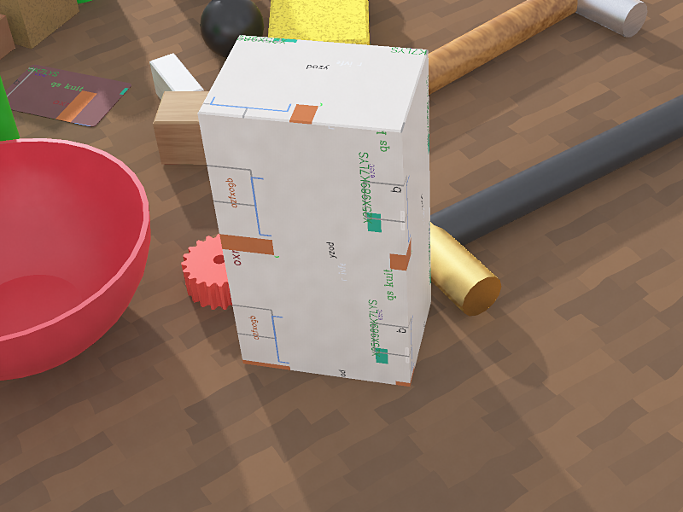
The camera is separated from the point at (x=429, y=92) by 77.9 cm.
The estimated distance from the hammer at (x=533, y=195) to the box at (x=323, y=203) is 19.6 cm.
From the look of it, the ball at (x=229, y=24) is 80.6 cm from the camera.
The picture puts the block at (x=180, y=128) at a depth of 72.9 cm.
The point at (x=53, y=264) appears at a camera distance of 68.1 cm.
